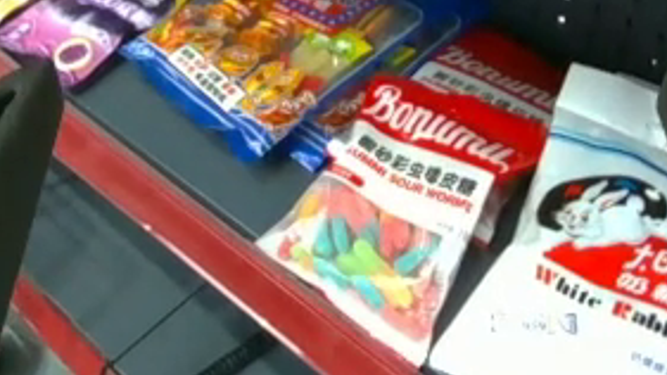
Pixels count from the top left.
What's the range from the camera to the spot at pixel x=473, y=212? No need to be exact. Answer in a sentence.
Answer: That's 477 mm.
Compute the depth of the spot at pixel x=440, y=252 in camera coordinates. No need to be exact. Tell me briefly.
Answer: Looks like 474 mm.
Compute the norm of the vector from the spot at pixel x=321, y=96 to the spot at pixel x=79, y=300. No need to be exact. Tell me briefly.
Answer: ~536 mm
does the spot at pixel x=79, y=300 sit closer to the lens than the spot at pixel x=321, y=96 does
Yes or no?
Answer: no
